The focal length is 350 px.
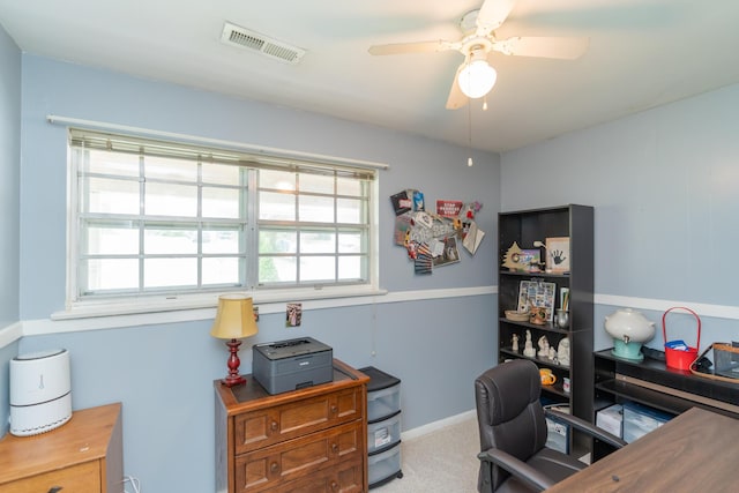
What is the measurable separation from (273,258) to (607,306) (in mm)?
2531

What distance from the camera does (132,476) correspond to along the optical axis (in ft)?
6.14

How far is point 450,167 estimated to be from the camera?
10.2 feet

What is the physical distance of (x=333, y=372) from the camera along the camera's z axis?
2.07 m

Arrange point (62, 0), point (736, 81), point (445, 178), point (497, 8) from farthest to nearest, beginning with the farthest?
1. point (445, 178)
2. point (736, 81)
3. point (62, 0)
4. point (497, 8)

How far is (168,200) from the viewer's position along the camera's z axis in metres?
2.09

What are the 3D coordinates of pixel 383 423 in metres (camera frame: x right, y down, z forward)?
(0.10, 1.17, 2.28)

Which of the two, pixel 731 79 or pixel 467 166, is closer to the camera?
pixel 731 79

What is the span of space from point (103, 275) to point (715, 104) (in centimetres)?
378

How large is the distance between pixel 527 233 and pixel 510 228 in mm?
150

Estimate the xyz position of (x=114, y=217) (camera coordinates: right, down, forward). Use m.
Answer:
(-1.43, -0.16, 1.94)

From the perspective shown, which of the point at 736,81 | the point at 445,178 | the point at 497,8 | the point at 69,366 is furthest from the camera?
the point at 445,178

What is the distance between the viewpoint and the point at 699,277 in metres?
2.19

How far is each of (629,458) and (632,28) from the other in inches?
69.9

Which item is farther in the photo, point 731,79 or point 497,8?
point 731,79

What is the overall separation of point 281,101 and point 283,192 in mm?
595

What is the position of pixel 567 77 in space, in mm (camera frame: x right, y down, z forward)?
(1131, -963, 1975)

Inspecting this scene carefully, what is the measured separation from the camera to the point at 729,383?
6.06ft

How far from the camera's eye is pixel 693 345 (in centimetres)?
219

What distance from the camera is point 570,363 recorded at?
8.39ft

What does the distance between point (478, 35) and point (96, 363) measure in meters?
2.41

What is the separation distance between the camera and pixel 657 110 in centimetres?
238
